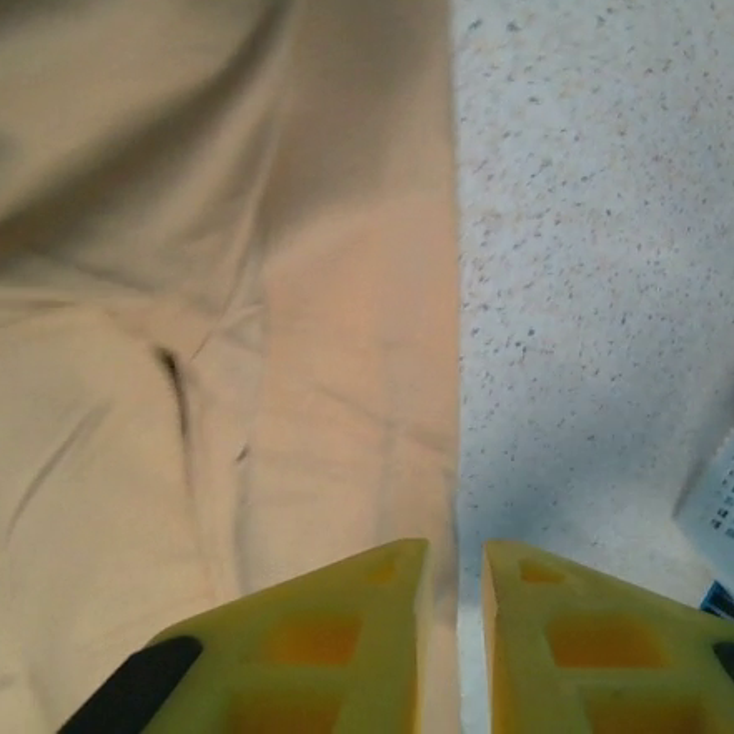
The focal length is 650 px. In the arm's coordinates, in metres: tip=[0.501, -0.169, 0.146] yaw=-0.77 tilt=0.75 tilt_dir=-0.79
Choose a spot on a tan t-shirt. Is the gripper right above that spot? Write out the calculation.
Tan t-shirt: pixel (165, 268)
Spot straight below the gripper: (137, 293)
Error right in the picture ≈ 0.009 m
Error up in the picture ≈ 0.006 m
Picture right, in the arm's axes = (cos(yaw), sin(yaw)) = (cos(-0.77), sin(-0.77)) = (0.718, -0.696)
Picture up, in the arm's axes = (-sin(yaw), cos(yaw)) = (0.696, 0.718)
Move = error right × picture right + error up × picture up = 0.009 × (0.718, -0.696) + 0.006 × (0.696, 0.718) = (0.011, -0.002) m
New position = tip + move = (0.501, -0.169) + (0.011, -0.002) = (0.512, -0.171) m
Length of the move = √(0.011² + (-0.002)²) = 0.011 m
Lined up (within 0.02 m)? 0.011 < 0.02, so yes
